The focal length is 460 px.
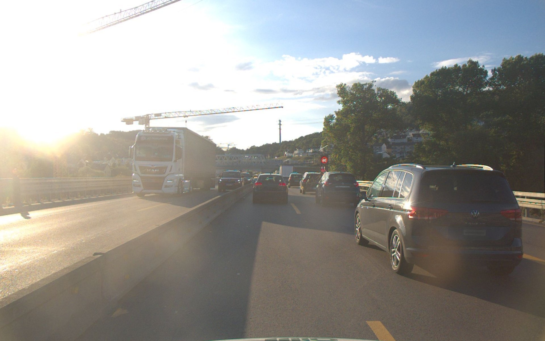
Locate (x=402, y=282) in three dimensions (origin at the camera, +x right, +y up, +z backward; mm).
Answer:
(1729, -1508, -6337)

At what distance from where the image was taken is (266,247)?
9.10 metres

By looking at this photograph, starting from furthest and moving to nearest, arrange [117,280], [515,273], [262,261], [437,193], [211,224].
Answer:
[211,224] → [262,261] → [515,273] → [437,193] → [117,280]

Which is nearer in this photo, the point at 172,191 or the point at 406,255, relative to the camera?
the point at 406,255

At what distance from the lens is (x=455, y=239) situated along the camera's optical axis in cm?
587

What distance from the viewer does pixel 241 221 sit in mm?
13884

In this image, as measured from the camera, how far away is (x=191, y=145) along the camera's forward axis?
30132 mm

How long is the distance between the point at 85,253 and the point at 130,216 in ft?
22.2

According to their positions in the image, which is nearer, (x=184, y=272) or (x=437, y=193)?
(x=437, y=193)

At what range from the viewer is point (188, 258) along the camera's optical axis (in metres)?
7.98

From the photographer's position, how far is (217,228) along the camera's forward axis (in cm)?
1213

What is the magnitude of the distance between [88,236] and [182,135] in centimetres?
1866

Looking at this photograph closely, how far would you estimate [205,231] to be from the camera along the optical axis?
37.4ft

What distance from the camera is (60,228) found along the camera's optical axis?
11.7m

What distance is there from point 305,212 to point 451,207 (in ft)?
38.1

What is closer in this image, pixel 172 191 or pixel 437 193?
pixel 437 193

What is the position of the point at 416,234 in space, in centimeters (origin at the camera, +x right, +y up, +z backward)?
(188, -85, -614)

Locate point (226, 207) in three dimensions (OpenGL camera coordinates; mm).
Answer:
(-1911, -1449, -17361)

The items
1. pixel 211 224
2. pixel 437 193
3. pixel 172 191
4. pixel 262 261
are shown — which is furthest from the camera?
pixel 172 191

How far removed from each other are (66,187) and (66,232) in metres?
14.8

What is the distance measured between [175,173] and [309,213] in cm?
1194

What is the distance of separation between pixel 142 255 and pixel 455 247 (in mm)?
4157

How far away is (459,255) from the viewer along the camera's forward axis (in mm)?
5784
